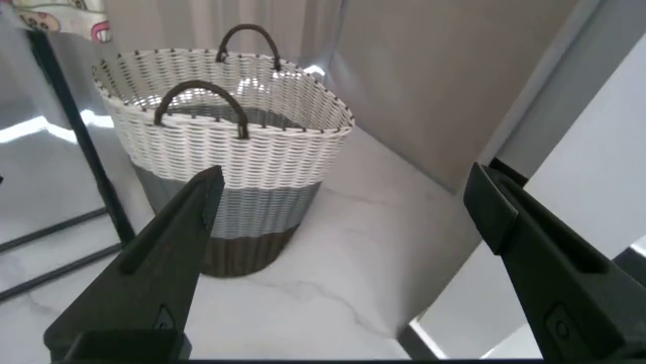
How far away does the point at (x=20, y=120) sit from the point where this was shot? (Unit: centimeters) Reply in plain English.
The depth of the point at (x=20, y=120) is 117.5 cm.
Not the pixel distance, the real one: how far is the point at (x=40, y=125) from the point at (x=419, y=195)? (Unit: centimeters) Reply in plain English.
The segment joining the point at (x=40, y=125) and the point at (x=419, y=195) has a length of 140.3 cm.
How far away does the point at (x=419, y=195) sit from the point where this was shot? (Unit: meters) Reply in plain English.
Measured from the camera, the point at (x=419, y=195) is 1.202 m away.
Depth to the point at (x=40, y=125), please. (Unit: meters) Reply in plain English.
The estimated depth of the point at (x=40, y=125) from the camera is 1.179 m.
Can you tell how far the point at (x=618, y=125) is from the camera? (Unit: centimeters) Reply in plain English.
Measured from the camera, the point at (x=618, y=125) is 33.9 cm away.
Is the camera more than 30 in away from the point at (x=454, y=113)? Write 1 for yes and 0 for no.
1
